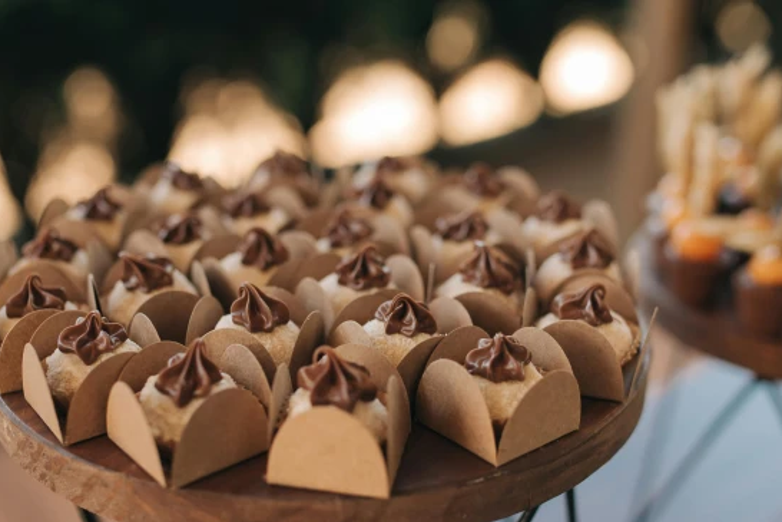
How far should the jaws open to grab the cardboard dessert cup near 205,426 in mm? Return JSON. -> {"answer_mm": 51}
In the real world, how long is the chocolate piped swirl near 335,380 in mm? Return JSON. -> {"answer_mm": 25}
